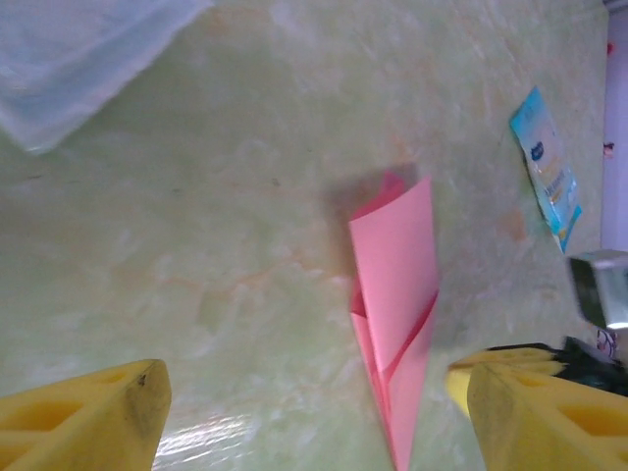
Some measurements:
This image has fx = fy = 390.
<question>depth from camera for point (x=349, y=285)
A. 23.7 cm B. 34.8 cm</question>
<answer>A</answer>
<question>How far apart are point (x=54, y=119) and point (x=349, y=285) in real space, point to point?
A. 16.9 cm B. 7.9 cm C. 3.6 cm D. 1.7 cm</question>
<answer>A</answer>
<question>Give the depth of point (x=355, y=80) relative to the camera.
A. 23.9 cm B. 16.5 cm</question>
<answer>A</answer>
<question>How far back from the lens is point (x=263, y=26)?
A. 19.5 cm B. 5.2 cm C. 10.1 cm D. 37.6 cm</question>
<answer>A</answer>
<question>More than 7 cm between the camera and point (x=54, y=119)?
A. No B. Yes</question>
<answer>B</answer>
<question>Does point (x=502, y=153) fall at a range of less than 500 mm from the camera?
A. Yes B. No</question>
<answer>A</answer>
